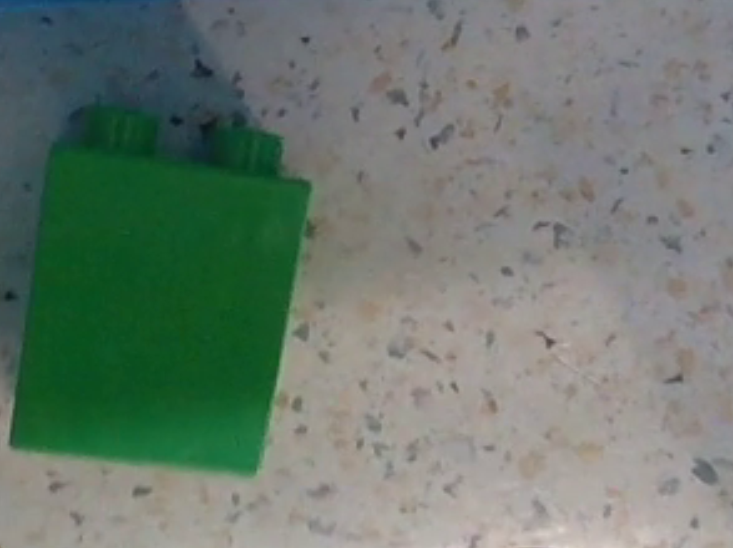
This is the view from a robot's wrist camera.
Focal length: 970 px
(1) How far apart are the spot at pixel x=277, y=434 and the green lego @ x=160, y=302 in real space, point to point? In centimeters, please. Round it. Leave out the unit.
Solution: 3
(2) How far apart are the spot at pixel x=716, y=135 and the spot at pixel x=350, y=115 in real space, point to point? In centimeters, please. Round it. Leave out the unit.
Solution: 5
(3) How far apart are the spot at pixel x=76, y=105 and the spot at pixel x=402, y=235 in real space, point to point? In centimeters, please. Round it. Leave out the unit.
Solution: 5
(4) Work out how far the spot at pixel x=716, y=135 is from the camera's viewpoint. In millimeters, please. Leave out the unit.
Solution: 145
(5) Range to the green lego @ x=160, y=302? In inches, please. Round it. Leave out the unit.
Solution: 5
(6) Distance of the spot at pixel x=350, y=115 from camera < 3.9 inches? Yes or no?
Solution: No.
